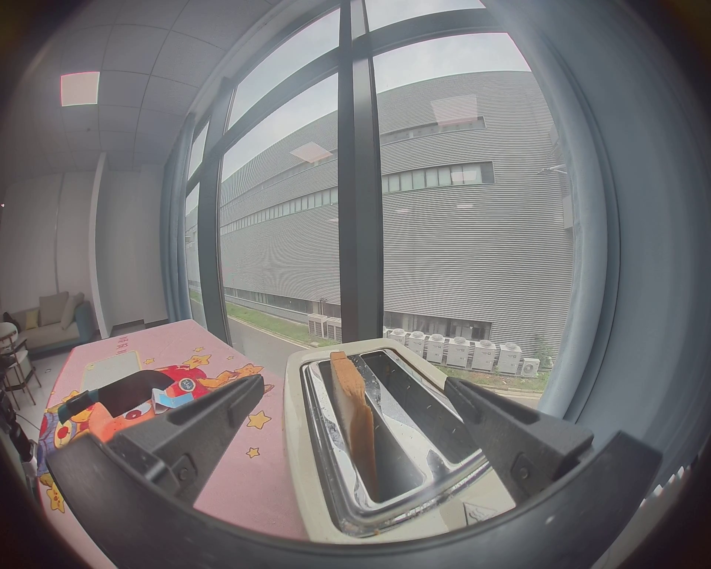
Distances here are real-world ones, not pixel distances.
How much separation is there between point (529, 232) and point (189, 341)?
41.87 inches

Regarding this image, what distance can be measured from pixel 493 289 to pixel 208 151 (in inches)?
83.33

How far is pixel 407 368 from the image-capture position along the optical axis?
16.1 centimetres

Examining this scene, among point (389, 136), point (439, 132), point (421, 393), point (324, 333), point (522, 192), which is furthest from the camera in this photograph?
point (324, 333)

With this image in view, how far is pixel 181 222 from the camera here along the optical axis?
1.53 m

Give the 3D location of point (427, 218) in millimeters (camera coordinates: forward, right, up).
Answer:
(527, 213, 195)

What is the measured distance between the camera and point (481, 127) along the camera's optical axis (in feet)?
1.29

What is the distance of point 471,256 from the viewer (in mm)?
477

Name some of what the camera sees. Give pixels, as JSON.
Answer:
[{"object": "bread", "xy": [355, 423]}]

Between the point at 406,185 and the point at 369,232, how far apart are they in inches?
7.52

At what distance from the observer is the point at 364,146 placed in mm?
523

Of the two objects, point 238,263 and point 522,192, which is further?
point 238,263

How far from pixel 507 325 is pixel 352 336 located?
0.46 meters

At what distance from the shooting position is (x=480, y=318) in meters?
0.49

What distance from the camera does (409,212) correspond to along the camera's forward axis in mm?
553

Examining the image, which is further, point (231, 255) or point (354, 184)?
point (231, 255)

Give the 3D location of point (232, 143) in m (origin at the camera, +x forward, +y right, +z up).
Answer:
(1.146, -0.967, 1.122)

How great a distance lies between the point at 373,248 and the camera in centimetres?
58.5
